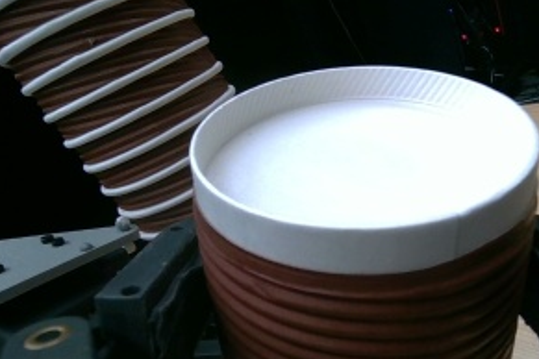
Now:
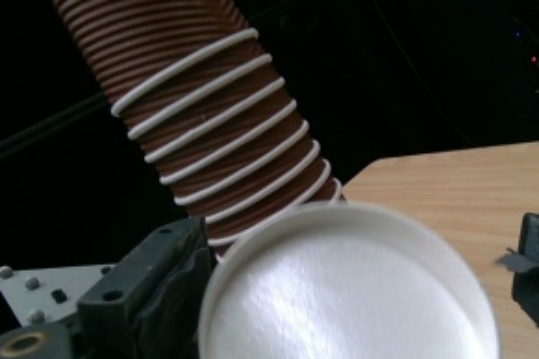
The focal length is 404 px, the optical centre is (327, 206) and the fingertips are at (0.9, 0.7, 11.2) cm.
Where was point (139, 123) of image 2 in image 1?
[10, 42]
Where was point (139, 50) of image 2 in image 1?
out of view
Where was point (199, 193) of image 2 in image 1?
[88, 133]
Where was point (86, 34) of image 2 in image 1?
out of view
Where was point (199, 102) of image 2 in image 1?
[85, 21]
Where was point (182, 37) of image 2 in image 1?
out of view
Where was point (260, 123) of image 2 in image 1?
[162, 55]
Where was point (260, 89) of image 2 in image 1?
[162, 16]
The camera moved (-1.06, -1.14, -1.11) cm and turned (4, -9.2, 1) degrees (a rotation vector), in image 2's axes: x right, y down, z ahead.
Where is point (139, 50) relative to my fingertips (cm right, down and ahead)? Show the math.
In image 1: out of view, so can't triangulate
Estimated depth: about 18.2 cm
Right of the camera = (x - centre x) * depth / focal length = (139 - 327) * 18.2 / 404 = -8.5 cm
Down from the camera = (y - centre y) * depth / focal length = (50 - 206) * 18.2 / 404 = -7.0 cm
Offset = (right, down, depth) - fingertips = (-8.5, -7.0, 18.2) - (0.9, 0.7, 11.2) = (-9.4, -7.7, 7.0) cm
Would closing now pinch that exact spot? no
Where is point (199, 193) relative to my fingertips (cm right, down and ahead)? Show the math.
In image 1: (88, 133)
Lens distortion: small
Without the rotation = (88, 133) rotated by (-4, 9.2, -1) degrees = (169, 170)
Shift in x = 169 - 199 = -30 px
Pixels from centre = 169 - 327 = -158 px
Depth = (focal length * move right - pixels from centre * move ahead) / shift = (404 * (-1.06) - (-158) * (-1.11)) / (-30) = (-428.24 - 175.38) / (-30) = -603.62 / (-30) = 20.1 cm
Right of the camera = (x - centre x) * depth / focal length = (199 - 327) * 20.1 / 404 = -6.4 cm
Down from the camera = (y - centre y) * depth / focal length = (193 - 206) * 20.1 / 404 = -0.6 cm
Offset = (right, down, depth) - fingertips = (-6.4, -0.6, 20.1) - (0.9, 0.7, 11.2) = (-7.3, -1.3, 8.9) cm
Would closing now pinch that exact spot? no
